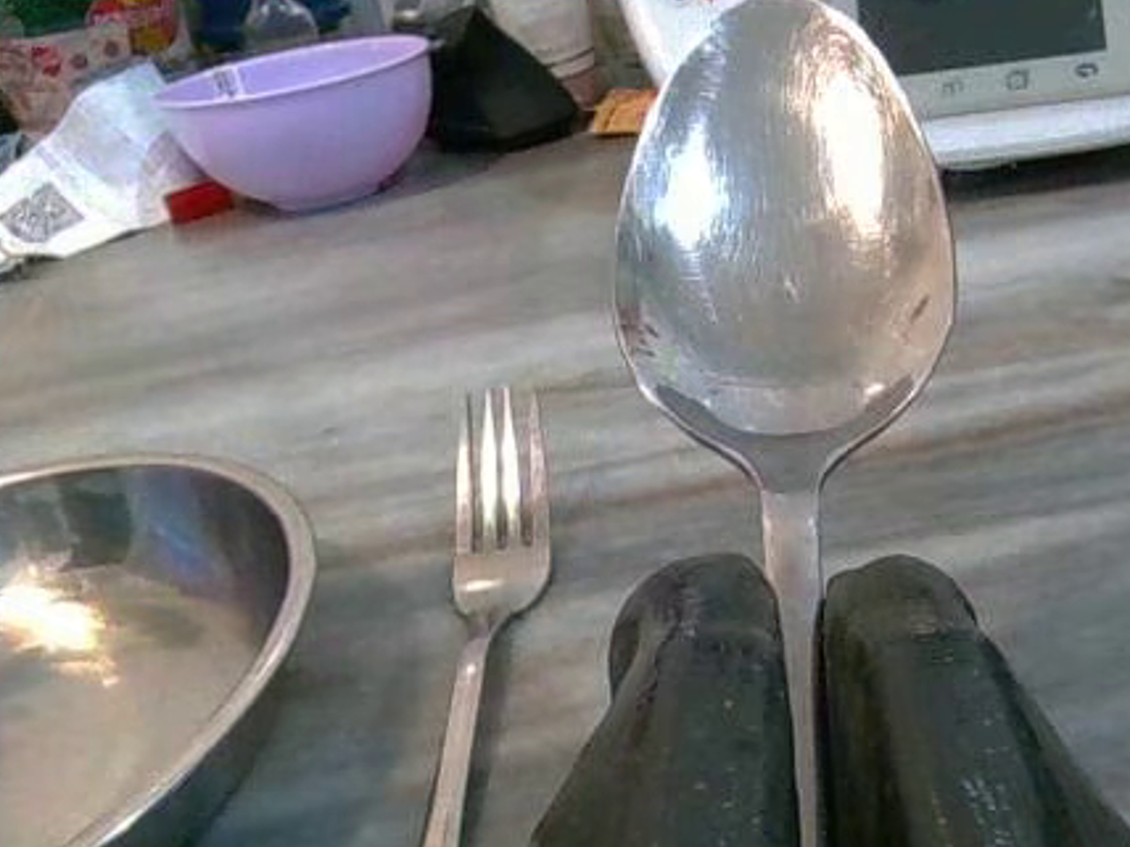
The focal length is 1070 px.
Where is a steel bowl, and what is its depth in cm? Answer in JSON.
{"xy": [64, 637], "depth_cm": 23.5}
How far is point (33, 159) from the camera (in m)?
0.58
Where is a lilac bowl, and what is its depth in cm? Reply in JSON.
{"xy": [299, 127], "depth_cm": 51.7}
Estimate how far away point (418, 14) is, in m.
0.63
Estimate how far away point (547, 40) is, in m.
0.62
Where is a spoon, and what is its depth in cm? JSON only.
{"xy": [788, 246], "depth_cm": 12.3}
